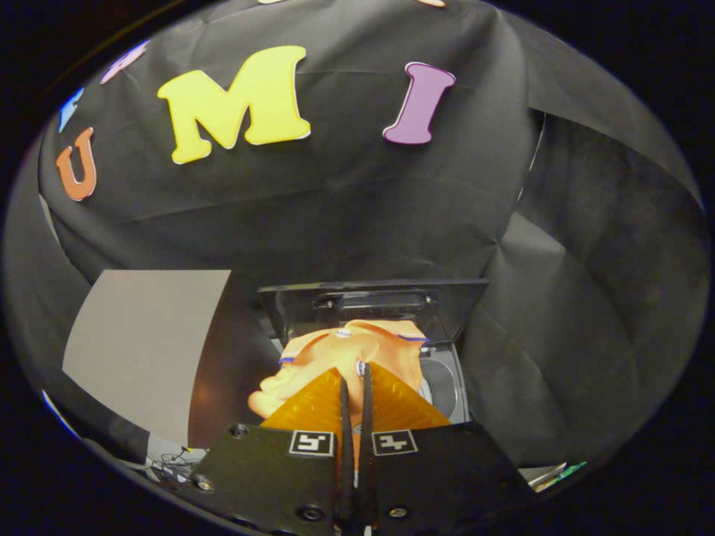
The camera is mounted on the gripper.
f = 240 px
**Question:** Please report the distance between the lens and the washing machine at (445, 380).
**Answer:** roughly 17.9 in

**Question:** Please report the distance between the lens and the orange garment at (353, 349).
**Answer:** roughly 5.3 in

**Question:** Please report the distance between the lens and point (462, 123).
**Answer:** roughly 17.9 in

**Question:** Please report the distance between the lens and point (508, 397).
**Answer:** roughly 23.3 in

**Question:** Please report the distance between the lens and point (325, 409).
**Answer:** roughly 3.3 in

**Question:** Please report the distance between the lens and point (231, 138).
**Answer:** roughly 15.7 in

